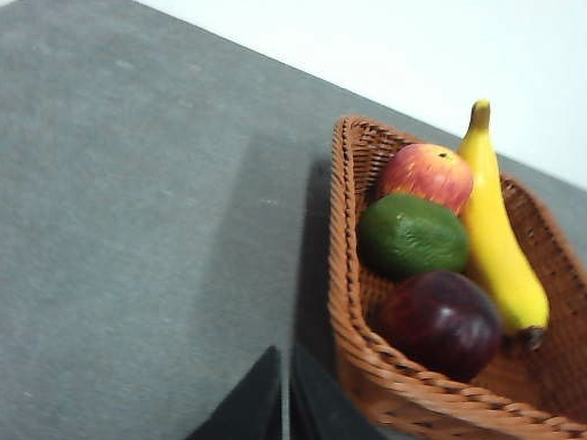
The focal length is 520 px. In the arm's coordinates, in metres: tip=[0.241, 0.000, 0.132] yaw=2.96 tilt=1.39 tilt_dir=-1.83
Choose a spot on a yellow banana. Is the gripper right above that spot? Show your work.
Yellow banana: at (498, 241)
Going straight down, the gripper lands: below the picture
Gap right in the picture ≈ 0.185 m
Gap up in the picture ≈ 0.229 m
Picture right, in the arm's axes = (cos(yaw), sin(yaw)) = (cos(2.96), sin(2.96)) = (-0.984, 0.181)
Picture up, in the arm's axes = (-sin(yaw), cos(yaw)) = (-0.181, -0.984)
Move = gap right * picture right + gap up * picture up = 0.185 * (-0.984, 0.181) + 0.229 * (-0.181, -0.984) = (-0.223, -0.192) m
Target = tip + move = (0.241, 0.000) + (-0.223, -0.192) = (0.018, -0.192) m
Distance to move = sqrt((-0.223)^2 + (-0.192)^2) = 0.294 m
Lined up (within 0.02 m)? 0.294 >= 0.02, so no
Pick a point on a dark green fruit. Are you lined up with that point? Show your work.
Dark green fruit: at (412, 233)
Going straight down, the gripper lands: below the picture
Gap right in the picture ≈ 0.106 m
Gap up in the picture ≈ 0.193 m
Picture right, in the arm's axes = (cos(yaw), sin(yaw)) = (cos(2.96), sin(2.96)) = (-0.984, 0.181)
Picture up, in the arm's axes = (-sin(yaw), cos(yaw)) = (-0.181, -0.984)
Move = gap right * picture right + gap up * picture up = 0.106 * (-0.984, 0.181) + 0.193 * (-0.181, -0.984) = (-0.139, -0.171) m
Target = tip + move = (0.241, 0.000) + (-0.139, -0.171) = (0.102, -0.171) m
Distance to move = sqrt((-0.139)^2 + (-0.171)^2) = 0.220 m
Lined up (within 0.02 m)? 0.220 >= 0.02, so no
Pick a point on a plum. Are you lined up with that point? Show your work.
Plum: at (440, 322)
Going straight down, the gripper lands: below the picture
Gap right in the picture ≈ 0.105 m
Gap up in the picture ≈ 0.112 m
Picture right, in the arm's axes = (cos(yaw), sin(yaw)) = (cos(2.96), sin(2.96)) = (-0.984, 0.181)
Picture up, in the arm's axes = (-sin(yaw), cos(yaw)) = (-0.181, -0.984)
Move = gap right * picture right + gap up * picture up = 0.105 * (-0.984, 0.181) + 0.112 * (-0.181, -0.984) = (-0.124, -0.091) m
Target = tip + move = (0.241, 0.000) + (-0.124, -0.091) = (0.117, -0.091) m
Distance to move = sqrt((-0.124)^2 + (-0.091)^2) = 0.154 m
Lined up (within 0.02 m)? 0.154 >= 0.02, so no
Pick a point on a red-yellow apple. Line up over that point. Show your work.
Red-yellow apple: at (426, 174)
Going straight down, the gripper lands: below the picture
Gap right in the picture ≈ 0.123 m
Gap up in the picture ≈ 0.257 m
Picture right, in the arm's axes = (cos(yaw), sin(yaw)) = (cos(2.96), sin(2.96)) = (-0.984, 0.181)
Picture up, in the arm's axes = (-sin(yaw), cos(yaw)) = (-0.181, -0.984)
Move = gap right * picture right + gap up * picture up = 0.123 * (-0.984, 0.181) + 0.257 * (-0.181, -0.984) = (-0.168, -0.231) m
Target = tip + move = (0.241, 0.000) + (-0.168, -0.231) = (0.073, -0.231) m
Distance to move = sqrt((-0.168)^2 + (-0.231)^2) = 0.286 m
Lined up before the move (within 0.02 m)? 0.286 >= 0.02, so no
